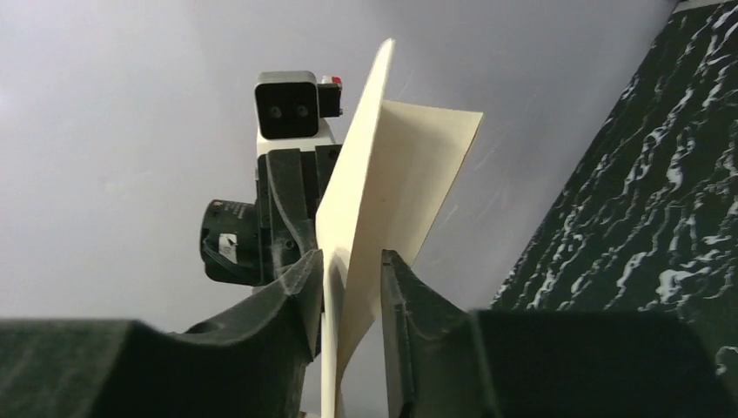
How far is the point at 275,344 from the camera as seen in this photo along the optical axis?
7.2 centimetres

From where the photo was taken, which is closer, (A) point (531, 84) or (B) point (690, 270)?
(B) point (690, 270)

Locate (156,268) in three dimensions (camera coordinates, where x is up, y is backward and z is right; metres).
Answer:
(-0.105, -0.703, -0.401)

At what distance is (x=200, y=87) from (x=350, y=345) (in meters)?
0.582

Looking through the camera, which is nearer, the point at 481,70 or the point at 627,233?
the point at 627,233

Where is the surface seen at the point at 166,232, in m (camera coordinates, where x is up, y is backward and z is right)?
(-0.035, -0.680, -0.368)

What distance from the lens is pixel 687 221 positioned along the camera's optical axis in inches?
17.02

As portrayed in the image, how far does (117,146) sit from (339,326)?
0.645m

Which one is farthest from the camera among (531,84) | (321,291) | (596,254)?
(531,84)

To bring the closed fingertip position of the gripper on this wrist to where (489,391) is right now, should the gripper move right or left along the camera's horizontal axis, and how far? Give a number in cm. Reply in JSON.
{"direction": "right", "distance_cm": 1.8}

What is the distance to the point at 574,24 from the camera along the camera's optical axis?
2.012 feet

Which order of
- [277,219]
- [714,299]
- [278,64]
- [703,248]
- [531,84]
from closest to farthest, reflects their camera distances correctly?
[277,219]
[714,299]
[703,248]
[278,64]
[531,84]

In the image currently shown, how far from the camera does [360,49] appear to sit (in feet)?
1.963

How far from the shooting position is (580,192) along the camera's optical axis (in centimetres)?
61.1

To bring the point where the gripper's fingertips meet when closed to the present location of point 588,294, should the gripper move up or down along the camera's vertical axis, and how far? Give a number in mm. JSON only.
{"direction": "down", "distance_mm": 96}

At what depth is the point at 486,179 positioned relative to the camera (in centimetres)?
69.0

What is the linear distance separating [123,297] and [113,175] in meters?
0.242

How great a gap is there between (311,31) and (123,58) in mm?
294

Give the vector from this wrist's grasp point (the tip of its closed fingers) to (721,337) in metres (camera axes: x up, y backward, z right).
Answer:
(-0.103, -0.212, 0.347)

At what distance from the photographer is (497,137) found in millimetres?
664

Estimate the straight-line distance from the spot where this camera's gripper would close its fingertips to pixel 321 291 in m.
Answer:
0.020

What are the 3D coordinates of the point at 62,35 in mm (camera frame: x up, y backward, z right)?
(267, -562, -463)

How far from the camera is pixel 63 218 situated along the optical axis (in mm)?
657

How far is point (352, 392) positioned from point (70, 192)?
674mm

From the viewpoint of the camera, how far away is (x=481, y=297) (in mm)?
773

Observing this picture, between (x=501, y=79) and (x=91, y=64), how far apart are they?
65.5cm

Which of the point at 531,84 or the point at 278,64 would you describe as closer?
the point at 278,64
